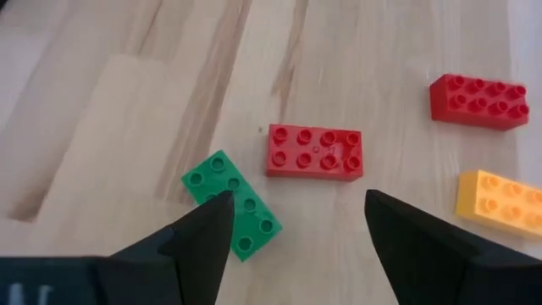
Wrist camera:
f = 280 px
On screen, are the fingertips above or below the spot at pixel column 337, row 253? above
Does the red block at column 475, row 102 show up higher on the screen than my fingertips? yes
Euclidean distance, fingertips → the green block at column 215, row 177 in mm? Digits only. 76
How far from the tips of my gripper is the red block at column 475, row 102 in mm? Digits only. 175
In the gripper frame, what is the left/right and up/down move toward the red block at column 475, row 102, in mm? 138 to the right and 21 up
